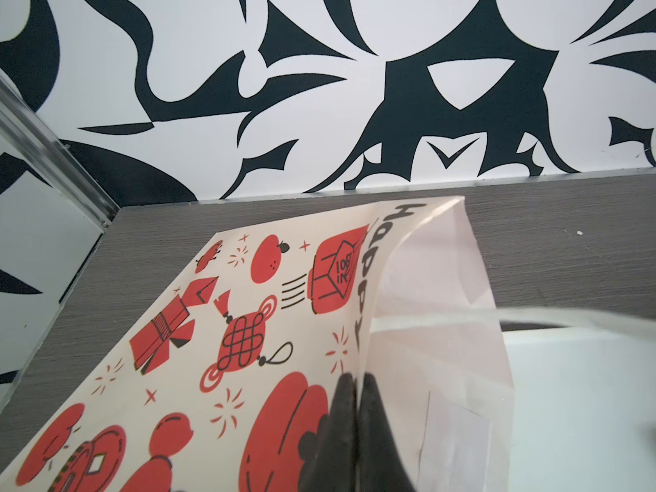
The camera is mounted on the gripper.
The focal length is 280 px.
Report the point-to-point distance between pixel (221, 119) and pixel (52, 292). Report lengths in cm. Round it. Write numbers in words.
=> thirty-four centimetres
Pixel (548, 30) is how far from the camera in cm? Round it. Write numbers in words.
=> thirty-one centimetres
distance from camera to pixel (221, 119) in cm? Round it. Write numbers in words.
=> forty centimetres
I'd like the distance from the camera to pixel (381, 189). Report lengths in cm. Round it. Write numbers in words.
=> forty-eight centimetres
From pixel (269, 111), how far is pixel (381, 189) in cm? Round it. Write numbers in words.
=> twenty-one centimetres
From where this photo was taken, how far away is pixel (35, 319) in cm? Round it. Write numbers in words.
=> forty-three centimetres
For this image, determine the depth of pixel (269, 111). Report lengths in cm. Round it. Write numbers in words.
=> thirty-nine centimetres
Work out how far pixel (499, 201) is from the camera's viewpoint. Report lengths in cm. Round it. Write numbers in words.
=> forty-two centimetres
